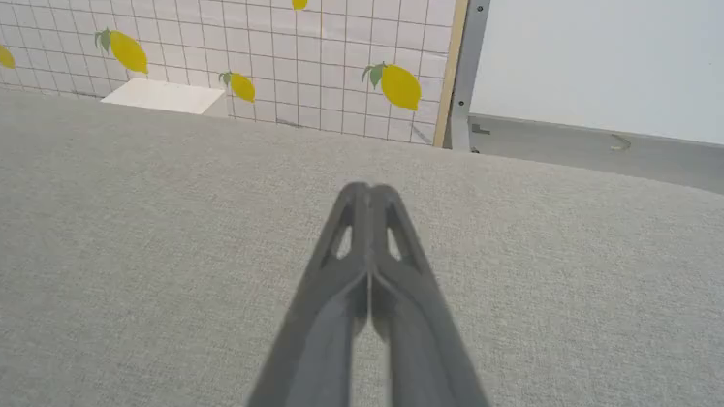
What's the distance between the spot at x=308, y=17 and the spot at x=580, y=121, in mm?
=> 676 mm
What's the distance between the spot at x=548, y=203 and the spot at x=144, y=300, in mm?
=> 305 mm
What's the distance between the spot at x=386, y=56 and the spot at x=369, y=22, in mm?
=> 72 mm
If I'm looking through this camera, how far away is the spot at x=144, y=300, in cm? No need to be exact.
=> It's roughly 28 cm from the lens.
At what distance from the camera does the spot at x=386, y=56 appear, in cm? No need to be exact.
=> It's 90 cm away.
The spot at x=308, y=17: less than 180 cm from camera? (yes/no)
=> yes
